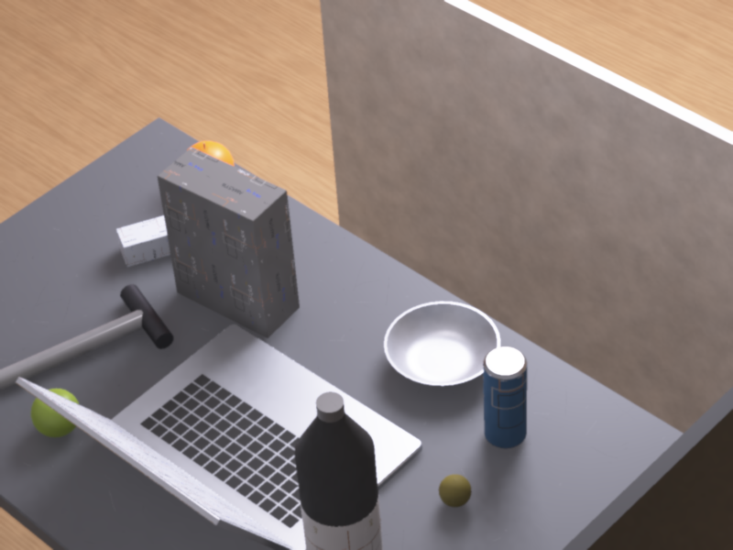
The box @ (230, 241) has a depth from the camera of 2.46 meters.
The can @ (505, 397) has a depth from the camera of 2.32 meters.
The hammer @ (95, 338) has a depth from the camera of 2.54 meters.
